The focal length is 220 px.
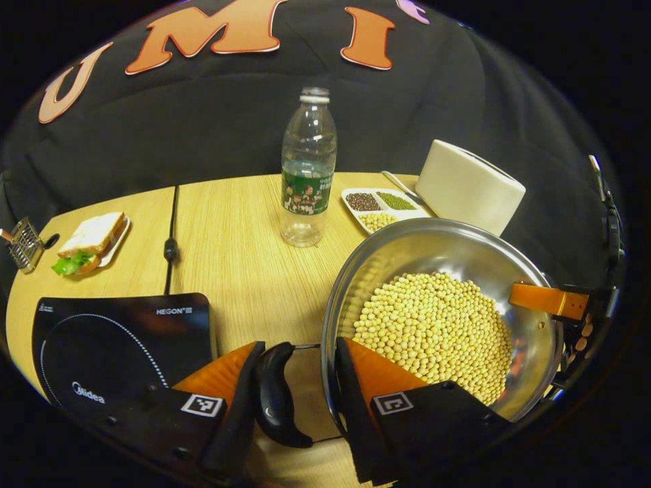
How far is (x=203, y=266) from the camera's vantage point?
0.753 ft

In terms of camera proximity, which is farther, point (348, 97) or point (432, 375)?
point (348, 97)

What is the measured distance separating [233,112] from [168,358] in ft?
1.748

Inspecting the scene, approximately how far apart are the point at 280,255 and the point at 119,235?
0.916 feet

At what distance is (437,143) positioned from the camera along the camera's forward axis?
379 mm

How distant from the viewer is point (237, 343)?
17.1 cm

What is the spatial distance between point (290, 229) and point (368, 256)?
13.7 cm

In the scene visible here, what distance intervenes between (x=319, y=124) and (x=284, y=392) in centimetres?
24.9

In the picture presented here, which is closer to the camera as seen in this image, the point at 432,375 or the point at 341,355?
the point at 341,355

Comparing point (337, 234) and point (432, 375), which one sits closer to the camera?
point (432, 375)

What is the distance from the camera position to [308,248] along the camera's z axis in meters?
0.279

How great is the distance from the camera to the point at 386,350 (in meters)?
0.155

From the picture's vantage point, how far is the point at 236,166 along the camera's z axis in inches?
19.05

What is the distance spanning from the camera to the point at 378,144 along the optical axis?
1.889 feet

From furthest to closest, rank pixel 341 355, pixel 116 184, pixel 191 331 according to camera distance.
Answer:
pixel 116 184, pixel 191 331, pixel 341 355

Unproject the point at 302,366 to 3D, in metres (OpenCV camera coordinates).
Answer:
(-0.016, 0.125, 0.166)

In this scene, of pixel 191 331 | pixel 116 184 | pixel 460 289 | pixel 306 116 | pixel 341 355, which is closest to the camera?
pixel 341 355

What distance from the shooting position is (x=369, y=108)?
0.482 metres

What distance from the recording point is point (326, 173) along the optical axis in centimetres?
23.4

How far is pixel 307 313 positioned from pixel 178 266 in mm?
173

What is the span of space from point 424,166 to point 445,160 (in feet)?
0.255

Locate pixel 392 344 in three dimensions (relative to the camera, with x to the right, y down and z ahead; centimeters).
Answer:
(5.9, 9.4, 15.8)

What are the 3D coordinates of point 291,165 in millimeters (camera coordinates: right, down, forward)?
(-35, -98, 221)
